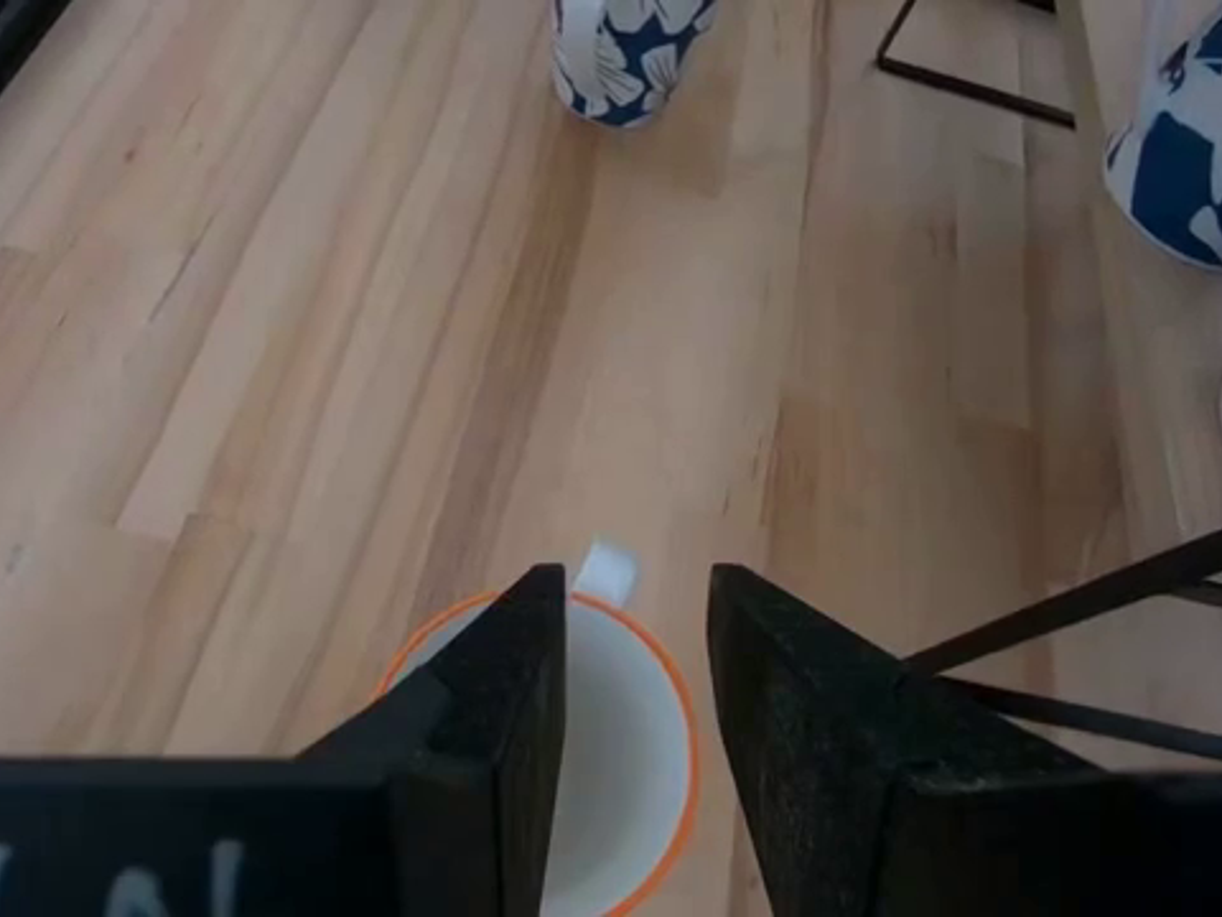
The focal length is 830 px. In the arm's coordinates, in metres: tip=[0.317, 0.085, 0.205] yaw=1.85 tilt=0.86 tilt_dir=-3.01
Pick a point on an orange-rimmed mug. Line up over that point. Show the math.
Orange-rimmed mug: at (630, 767)
Going straight down, the gripper lands at: (505, 804)
Offset right in the image ≈ 0.023 m
Offset up in the image ≈ -0.002 m
Image right, in the arm's axes = (cos(yaw), sin(yaw)) = (cos(1.85), sin(1.85)) = (-0.276, 0.961)
Image up, in the arm's axes = (-sin(yaw), cos(yaw)) = (-0.961, -0.276)
Move = offset right × image right + offset up × image up = 0.023 × (-0.276, 0.961) + (-0.002) × (-0.961, -0.276) = (-0.004, 0.023) m
Goal = tip + move = (0.317, 0.085) + (-0.004, 0.023) = (0.313, 0.108) m
Length of the move = √((-0.004)² + 0.023²) = 0.023 m
Lined up already (within 0.02 m)? 0.023 ≥ 0.02, so no
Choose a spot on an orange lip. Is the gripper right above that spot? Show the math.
Orange lip: at (691, 801)
Going straight down, the gripper lands at: (505, 804)
Offset right in the image ≈ 0.038 m
Offset up in the image ≈ -0.010 m
Image right, in the arm's axes = (cos(yaw), sin(yaw)) = (cos(1.85), sin(1.85)) = (-0.276, 0.961)
Image up, in the arm's axes = (-sin(yaw), cos(yaw)) = (-0.961, -0.276)
Move = offset right × image right + offset up × image up = 0.038 × (-0.276, 0.961) + (-0.010) × (-0.961, -0.276) = (-0.001, 0.039) m
Goal = tip + move = (0.317, 0.085) + (-0.001, 0.039) = (0.316, 0.124) m
Length of the move = √((-0.001)² + 0.039²) = 0.039 m
Lined up (within 0.02 m)? 0.039 ≥ 0.02, so no
